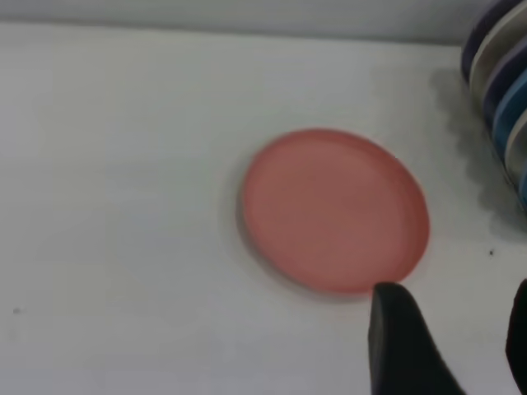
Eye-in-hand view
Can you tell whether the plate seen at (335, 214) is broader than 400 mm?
No.
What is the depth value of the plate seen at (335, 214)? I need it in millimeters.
Approximately 467 mm.
